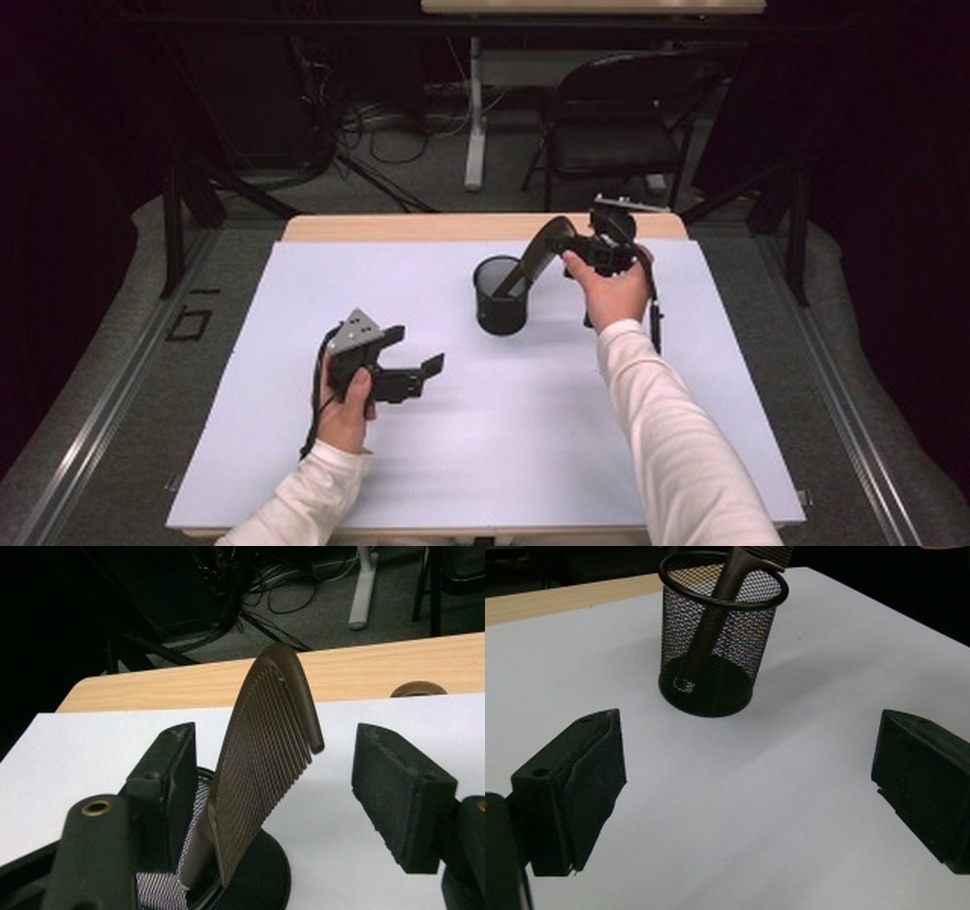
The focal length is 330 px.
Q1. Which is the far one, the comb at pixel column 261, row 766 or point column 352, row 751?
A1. Point column 352, row 751.

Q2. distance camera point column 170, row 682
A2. ~0.478m.

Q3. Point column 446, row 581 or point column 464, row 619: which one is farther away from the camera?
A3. Point column 464, row 619.

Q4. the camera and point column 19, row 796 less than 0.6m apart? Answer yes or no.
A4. Yes.

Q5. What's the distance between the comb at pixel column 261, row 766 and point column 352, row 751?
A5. ~0.192m.

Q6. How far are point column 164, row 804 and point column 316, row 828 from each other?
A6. ~0.198m.

